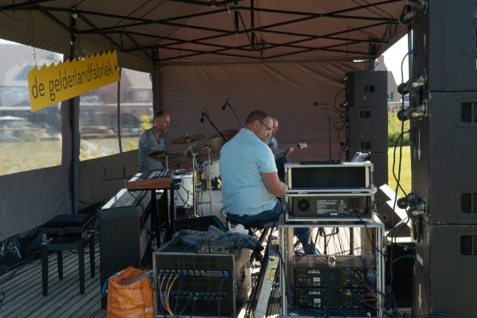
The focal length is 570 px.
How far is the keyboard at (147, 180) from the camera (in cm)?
442.2
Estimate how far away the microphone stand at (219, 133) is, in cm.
635.9
